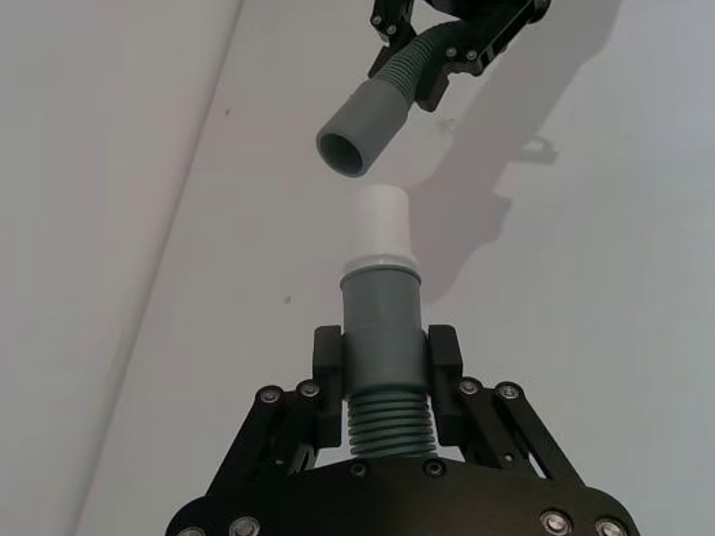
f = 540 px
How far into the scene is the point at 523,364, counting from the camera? The z-distance from the camera to the point at 523,364 is 283 mm.
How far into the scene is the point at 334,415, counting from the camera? The z-distance from the camera to the point at 334,415 is 146 mm.
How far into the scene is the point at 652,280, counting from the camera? The z-distance from the camera to the point at 652,280 is 275 mm.
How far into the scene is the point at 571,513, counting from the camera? The z-distance from the camera to the point at 571,513 is 97 mm.
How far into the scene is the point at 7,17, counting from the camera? The z-distance from the camera to the point at 7,17 is 357 mm.
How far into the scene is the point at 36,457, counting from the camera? The z-distance from the camera to the point at 36,457 is 341 mm.
